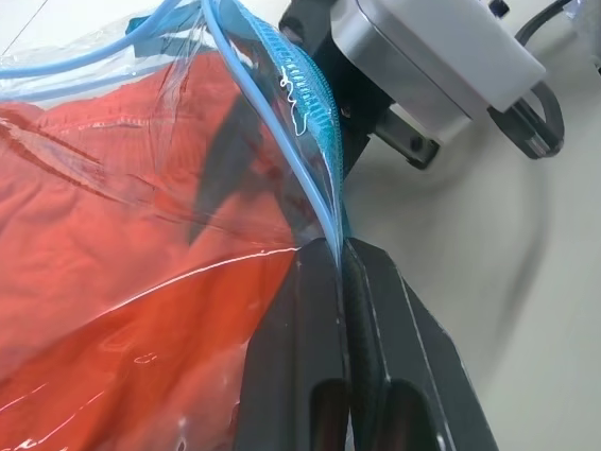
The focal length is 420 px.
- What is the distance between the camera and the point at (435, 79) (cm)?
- 11.1 cm
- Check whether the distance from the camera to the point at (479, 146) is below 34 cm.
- yes
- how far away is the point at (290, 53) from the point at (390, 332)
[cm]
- 7.9 cm
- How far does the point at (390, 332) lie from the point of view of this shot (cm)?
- 6.4 cm
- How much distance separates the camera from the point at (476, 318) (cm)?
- 15.6 cm
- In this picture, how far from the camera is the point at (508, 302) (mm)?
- 158 mm
